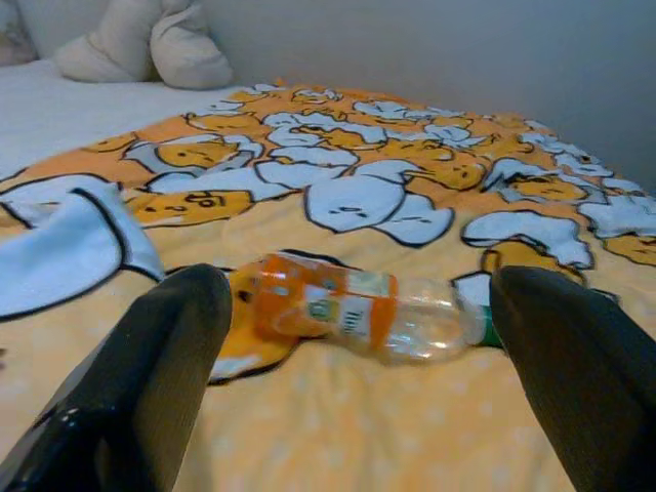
Estimate the camera's range to the spot at 110,194. Tell me briefly.
Answer: About 306 mm from the camera.
What's the 3D distance the spot at 166,210 to the spot at 463,229? Tell me briefly.
Answer: The distance is about 328 mm.
Need depth of the spot at 463,229 from the camera. Tell me briefly.
Answer: Maybe 458 mm.
How long would a straight line from the spot at 110,194 to the spot at 56,180 be? Tell me briefly.
Answer: The distance is about 275 mm.
Guess how far the spot at 568,149 is from the lens. Tell me briefly.
Answer: It's 860 mm away.
Need depth of the spot at 283,258 from the camera. Tell me briefly.
Answer: Close to 296 mm.
Along the viewing direction, how far away is the spot at 379,193? Tell me briefly.
Answer: Close to 537 mm.
